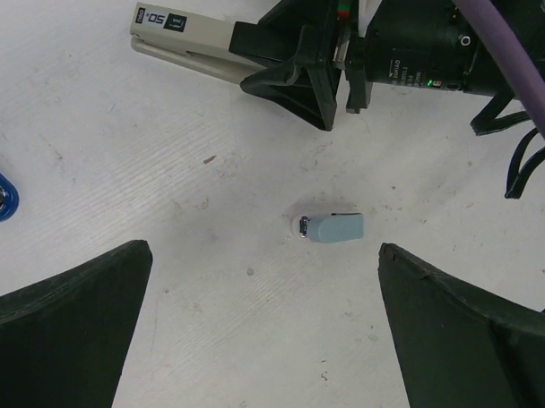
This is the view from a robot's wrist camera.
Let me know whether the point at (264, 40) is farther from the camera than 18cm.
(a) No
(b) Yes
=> (b)
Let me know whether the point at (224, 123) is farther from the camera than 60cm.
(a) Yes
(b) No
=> (b)
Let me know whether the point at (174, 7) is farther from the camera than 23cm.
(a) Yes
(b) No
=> (a)
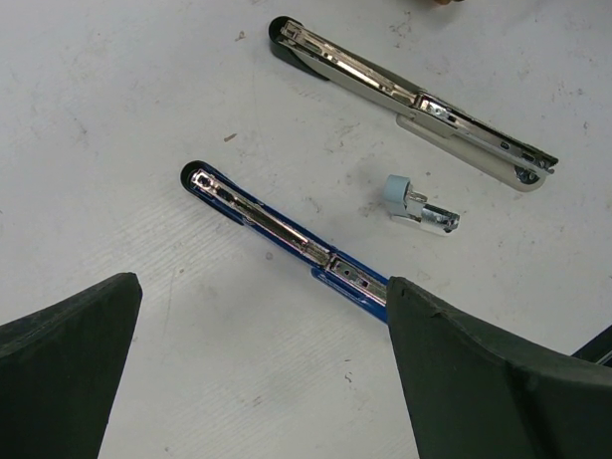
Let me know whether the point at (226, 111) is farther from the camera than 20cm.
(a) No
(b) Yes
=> (b)
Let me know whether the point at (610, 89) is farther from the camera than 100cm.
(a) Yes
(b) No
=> (b)
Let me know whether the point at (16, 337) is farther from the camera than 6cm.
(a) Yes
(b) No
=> (a)
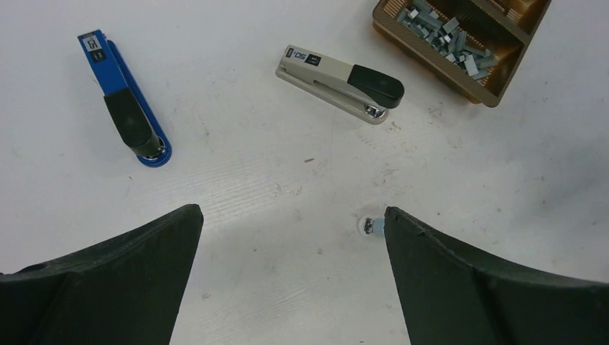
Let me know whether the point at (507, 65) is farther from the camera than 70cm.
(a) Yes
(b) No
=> (b)
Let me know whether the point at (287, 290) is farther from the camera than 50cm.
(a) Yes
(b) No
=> (b)
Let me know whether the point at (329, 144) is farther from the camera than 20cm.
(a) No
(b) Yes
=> (b)
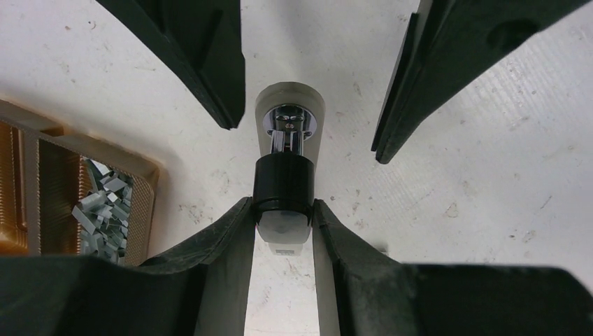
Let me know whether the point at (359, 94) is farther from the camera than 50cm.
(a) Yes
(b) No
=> (b)
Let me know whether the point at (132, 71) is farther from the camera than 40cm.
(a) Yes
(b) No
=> (b)
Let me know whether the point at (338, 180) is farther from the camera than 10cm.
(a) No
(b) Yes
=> (b)
